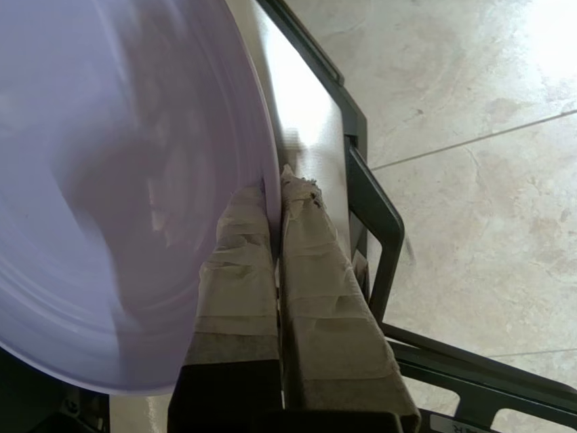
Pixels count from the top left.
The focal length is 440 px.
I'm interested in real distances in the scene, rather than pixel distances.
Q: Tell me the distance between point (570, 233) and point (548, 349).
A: roughly 17.6 cm
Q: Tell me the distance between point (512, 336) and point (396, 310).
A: roughly 16.0 cm
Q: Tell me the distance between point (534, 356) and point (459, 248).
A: roughly 19.3 cm
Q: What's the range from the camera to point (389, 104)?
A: roughly 60.2 cm
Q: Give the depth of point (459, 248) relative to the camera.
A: roughly 63.8 cm
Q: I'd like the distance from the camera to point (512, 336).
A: roughly 66.0 cm
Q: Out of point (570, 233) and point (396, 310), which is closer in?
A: point (570, 233)
